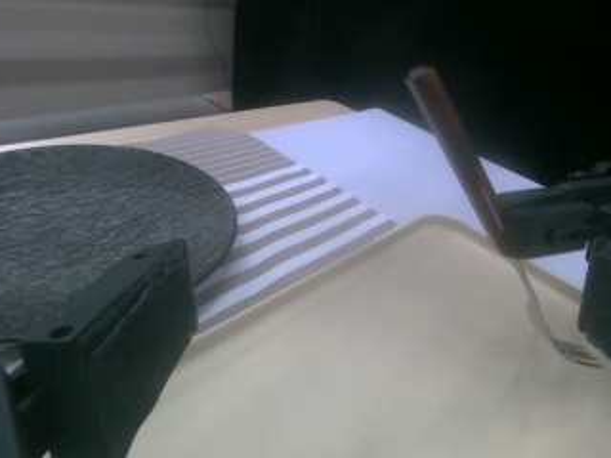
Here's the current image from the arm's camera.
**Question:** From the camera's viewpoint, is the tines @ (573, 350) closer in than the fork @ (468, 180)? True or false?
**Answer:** False.

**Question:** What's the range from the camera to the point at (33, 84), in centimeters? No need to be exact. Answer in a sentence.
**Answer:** The camera sees the point at (33, 84) at a depth of 133 centimeters.

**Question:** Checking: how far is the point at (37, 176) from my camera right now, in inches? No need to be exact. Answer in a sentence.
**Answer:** The distance from the camera to the point at (37, 176) is 13 inches.

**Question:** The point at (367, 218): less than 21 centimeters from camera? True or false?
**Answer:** False.

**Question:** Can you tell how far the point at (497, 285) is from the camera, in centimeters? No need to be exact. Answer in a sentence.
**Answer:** From where the picture was taken, the point at (497, 285) is about 33 centimeters away.

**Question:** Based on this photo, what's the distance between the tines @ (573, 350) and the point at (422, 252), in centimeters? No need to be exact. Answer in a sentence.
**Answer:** The tines @ (573, 350) and the point at (422, 252) are 13 centimeters apart.

